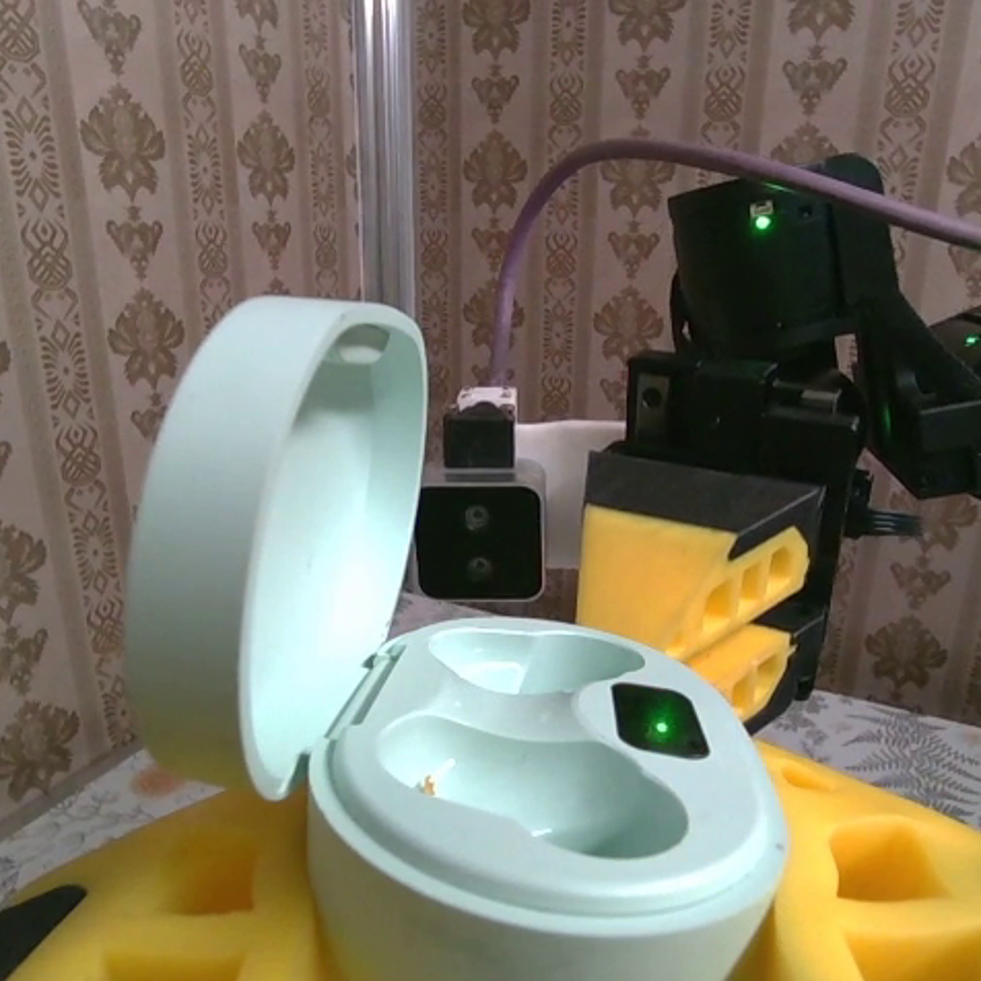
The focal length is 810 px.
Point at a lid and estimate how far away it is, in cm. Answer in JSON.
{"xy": [223, 567], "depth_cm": 6.6}
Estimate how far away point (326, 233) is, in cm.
75.9
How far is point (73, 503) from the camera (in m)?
0.566
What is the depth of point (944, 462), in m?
0.262
